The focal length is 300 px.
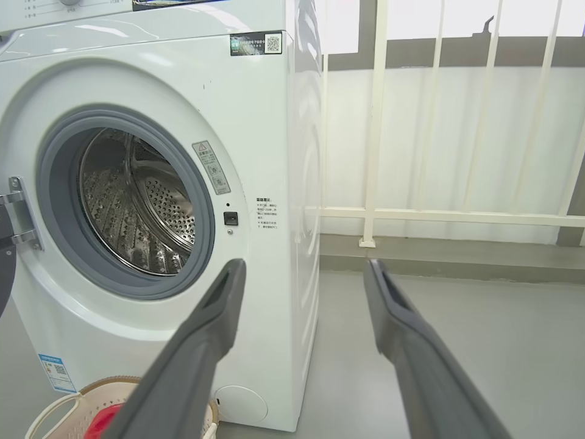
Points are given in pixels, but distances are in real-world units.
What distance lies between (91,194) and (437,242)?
129.4 cm

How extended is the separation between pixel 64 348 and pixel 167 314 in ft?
0.866

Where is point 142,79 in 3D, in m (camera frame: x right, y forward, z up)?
(-0.209, 0.410, 0.195)

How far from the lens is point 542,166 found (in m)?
1.153

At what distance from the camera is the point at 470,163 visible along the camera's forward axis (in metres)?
1.190

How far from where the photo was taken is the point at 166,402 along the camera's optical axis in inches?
2.23

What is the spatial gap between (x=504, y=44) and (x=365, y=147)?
1.974ft

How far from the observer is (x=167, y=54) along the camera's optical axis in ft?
1.255

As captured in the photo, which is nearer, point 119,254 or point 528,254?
point 119,254

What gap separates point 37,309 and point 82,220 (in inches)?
7.95

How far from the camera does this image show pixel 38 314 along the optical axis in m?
0.588

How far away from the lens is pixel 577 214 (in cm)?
118.0

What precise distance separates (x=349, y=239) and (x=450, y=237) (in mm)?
463

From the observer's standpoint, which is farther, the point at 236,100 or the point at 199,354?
the point at 236,100

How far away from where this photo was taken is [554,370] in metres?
0.705

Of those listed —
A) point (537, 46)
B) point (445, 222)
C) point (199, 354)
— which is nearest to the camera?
point (199, 354)

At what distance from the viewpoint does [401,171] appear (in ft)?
4.096

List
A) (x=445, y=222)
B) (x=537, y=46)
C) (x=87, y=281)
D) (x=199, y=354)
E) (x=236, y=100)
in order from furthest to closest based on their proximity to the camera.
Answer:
(x=445, y=222), (x=537, y=46), (x=87, y=281), (x=236, y=100), (x=199, y=354)

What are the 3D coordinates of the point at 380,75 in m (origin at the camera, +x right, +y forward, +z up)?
(0.318, 1.076, 0.522)

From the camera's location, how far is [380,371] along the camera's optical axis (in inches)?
28.82

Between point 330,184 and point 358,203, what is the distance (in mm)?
148

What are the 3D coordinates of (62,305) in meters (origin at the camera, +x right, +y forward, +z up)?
(-0.442, 0.565, -0.165)
